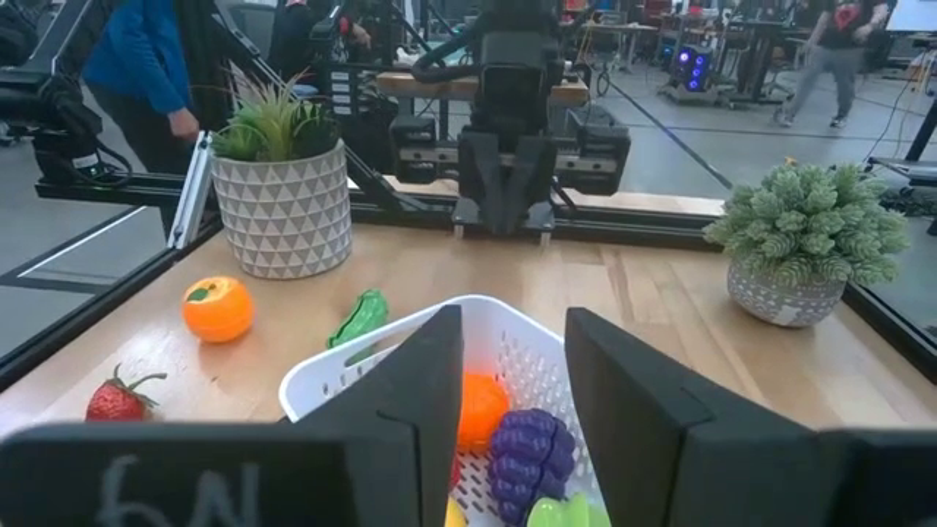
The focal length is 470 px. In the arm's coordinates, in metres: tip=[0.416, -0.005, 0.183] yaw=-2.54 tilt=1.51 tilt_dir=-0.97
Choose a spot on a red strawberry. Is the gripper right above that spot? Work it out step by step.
Red strawberry: at (119, 404)
Going straight down, the gripper lands: below the picture
Offset right in the picture ≈ -0.231 m
Offset up in the picture ≈ 0.150 m
Picture right, in the arm's axes = (cos(yaw), sin(yaw)) = (cos(-2.54), sin(-2.54)) = (-0.824, -0.566)
Picture up, in the arm's axes = (-sin(yaw), cos(yaw)) = (0.566, -0.824)
Move = offset right × picture right + offset up × picture up = -0.231 × (-0.824, -0.566) + 0.150 × (0.566, -0.824) = (0.275, 0.007) m
Target = tip + move = (0.416, -0.005) + (0.275, 0.007) = (0.691, 0.002) m
Distance to move = √(0.275² + 0.007²) = 0.275 m
Lined up (within 0.02 m)? 0.275 ≥ 0.02, so no
